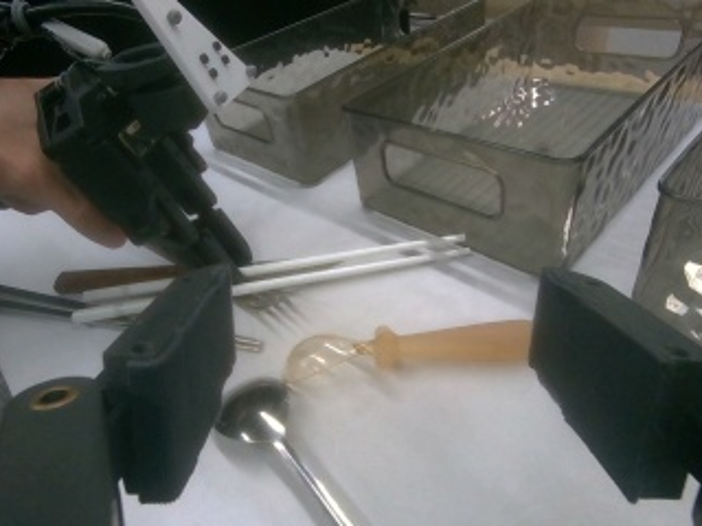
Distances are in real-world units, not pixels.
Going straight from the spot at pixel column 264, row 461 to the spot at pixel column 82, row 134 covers seventeen centimetres.
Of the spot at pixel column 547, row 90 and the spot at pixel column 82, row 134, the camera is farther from the spot at pixel column 547, row 90.
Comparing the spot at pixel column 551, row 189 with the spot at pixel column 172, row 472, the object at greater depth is the spot at pixel column 551, row 189.
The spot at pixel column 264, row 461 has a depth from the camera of twenty-one centimetres.
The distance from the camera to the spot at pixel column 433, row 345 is twenty-three centimetres.
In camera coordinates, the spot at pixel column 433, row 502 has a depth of nineteen centimetres.
